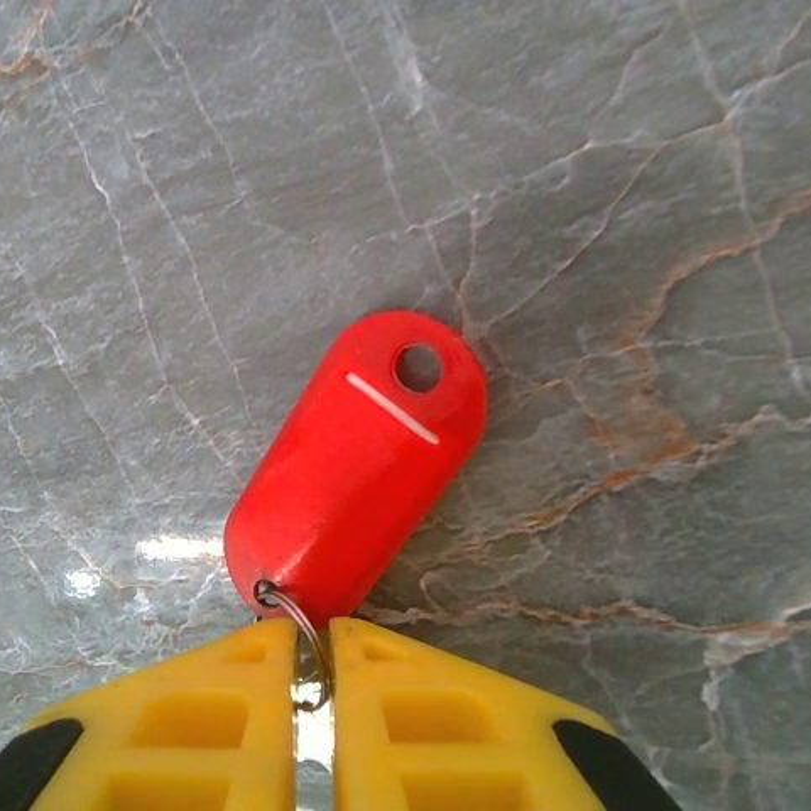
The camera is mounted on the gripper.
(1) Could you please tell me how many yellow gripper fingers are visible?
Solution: There are two yellow gripper fingers visible.
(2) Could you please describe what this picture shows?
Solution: A yellow gripper with black parts is holding a red plastic tag by its metal ring, against a grey stone-like surface with white and rusty-orange veins.
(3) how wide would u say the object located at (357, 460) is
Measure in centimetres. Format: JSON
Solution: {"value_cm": 2.1}
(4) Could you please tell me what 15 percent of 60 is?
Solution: 15 percent of 60 is 9.
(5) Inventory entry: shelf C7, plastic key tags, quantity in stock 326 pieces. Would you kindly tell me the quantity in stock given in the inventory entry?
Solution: 326 pieces
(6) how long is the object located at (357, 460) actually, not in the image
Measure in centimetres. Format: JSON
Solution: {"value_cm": 4.5}
